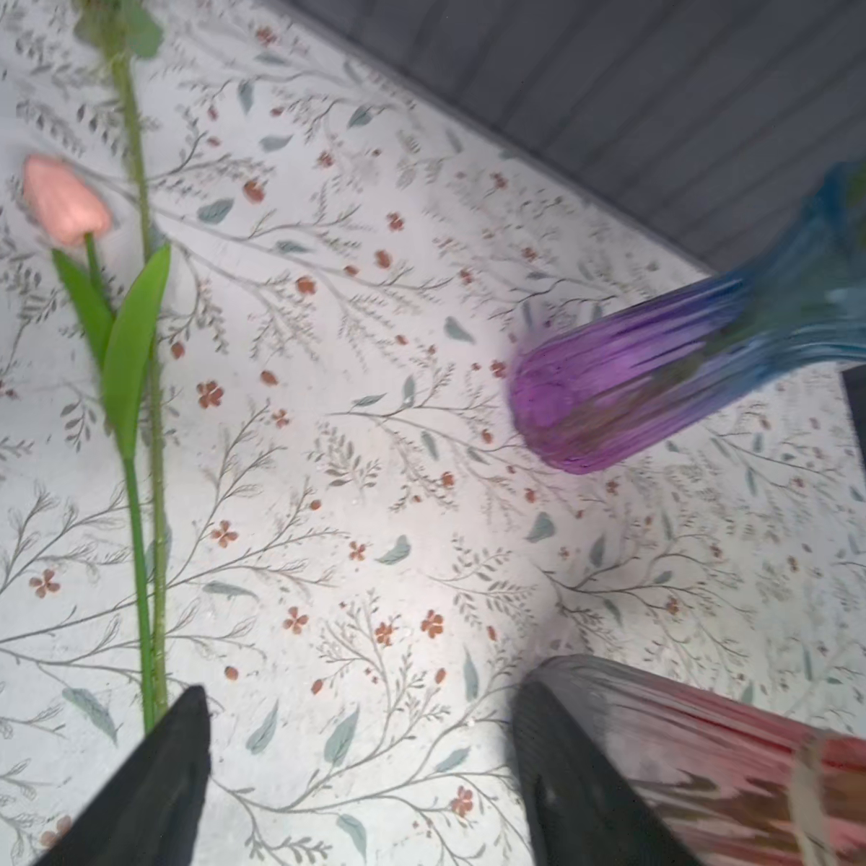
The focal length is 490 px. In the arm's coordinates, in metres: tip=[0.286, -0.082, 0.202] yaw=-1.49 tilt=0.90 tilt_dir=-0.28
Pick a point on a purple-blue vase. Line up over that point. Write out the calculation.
Purple-blue vase: at (619, 383)
Where the gripper would land: (210, 661)
Offset right in the picture ~ 0.231 m
Offset up in the picture ~ 0.156 m
Picture right, in the arm's axes = (cos(yaw), sin(yaw)) = (cos(-1.49), sin(-1.49)) = (0.081, -0.997)
Picture up, in the arm's axes = (-sin(yaw), cos(yaw)) = (0.997, 0.081)
Move = offset right * picture right + offset up * picture up = 0.231 * (0.081, -0.997) + 0.156 * (0.997, 0.081) = (0.174, -0.218) m
Goal = tip + move = (0.286, -0.082) + (0.174, -0.218) = (0.460, -0.300) m
Distance to move = sqrt(0.174**2 + (-0.218)**2) = 0.279 m
Lined up before the move (within 0.02 m)? 0.279 >= 0.02, so no
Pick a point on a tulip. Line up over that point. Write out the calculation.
Tulip: at (71, 211)
Where the gripper would land: (210, 661)
Offset right in the picture ~ -0.099 m
Offset up in the picture ~ 0.211 m
Picture right, in the arm's axes = (cos(yaw), sin(yaw)) = (cos(-1.49), sin(-1.49)) = (0.081, -0.997)
Picture up, in the arm's axes = (-sin(yaw), cos(yaw)) = (0.997, 0.081)
Move = offset right * picture right + offset up * picture up = -0.099 * (0.081, -0.997) + 0.211 * (0.997, 0.081) = (0.202, 0.116) m
Goal = tip + move = (0.286, -0.082) + (0.202, 0.116) = (0.488, 0.034) m
Distance to move = sqrt(0.202**2 + 0.116**2) = 0.233 m
Lined up before the move (within 0.02 m)? 0.233 >= 0.02, so no
